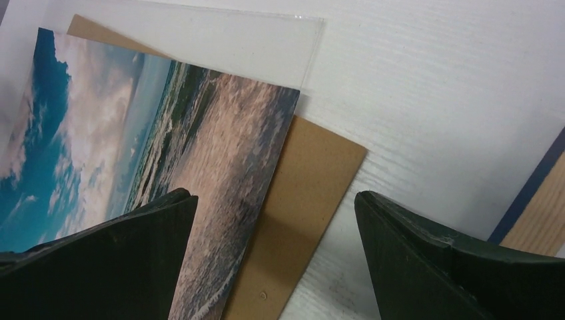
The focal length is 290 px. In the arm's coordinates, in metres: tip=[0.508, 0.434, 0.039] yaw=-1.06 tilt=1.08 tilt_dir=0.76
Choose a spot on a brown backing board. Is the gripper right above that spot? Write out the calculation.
Brown backing board: pixel (320, 160)
Spot straight below the gripper: (288, 195)
Offset right in the image ≈ 0.020 m
Offset up in the image ≈ 0.020 m
Image right, in the arm's axes = (cos(yaw), sin(yaw)) = (cos(-1.06), sin(-1.06)) = (0.489, -0.872)
Image up, in the arm's axes = (-sin(yaw), cos(yaw)) = (0.872, 0.489)
Move = offset right × image right + offset up × image up = 0.020 × (0.489, -0.872) + 0.020 × (0.872, 0.489) = (0.027, -0.008) m
New position = tip + move = (0.508, 0.434) + (0.027, -0.008) = (0.535, 0.426) m
Length of the move = √(0.027² + (-0.008)²) = 0.028 m
Lined up (within 0.02 m)? 0.028 ≥ 0.02, so no
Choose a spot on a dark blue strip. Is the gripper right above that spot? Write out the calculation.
Dark blue strip: pixel (546, 165)
Spot straight below the gripper: (288, 195)
Offset right in the image ≈ 0.118 m
Offset up in the image ≈ 0.012 m
Image right, in the arm's axes = (cos(yaw), sin(yaw)) = (cos(-1.06), sin(-1.06)) = (0.489, -0.872)
Image up, in the arm's axes = (-sin(yaw), cos(yaw)) = (0.872, 0.489)
Move = offset right × image right + offset up × image up = 0.118 × (0.489, -0.872) + 0.012 × (0.872, 0.489) = (0.068, -0.097) m
New position = tip + move = (0.508, 0.434) + (0.068, -0.097) = (0.576, 0.337) m
Length of the move = √(0.068² + (-0.097)²) = 0.118 m
Lined up (within 0.02 m)? 0.118 ≥ 0.02, so no
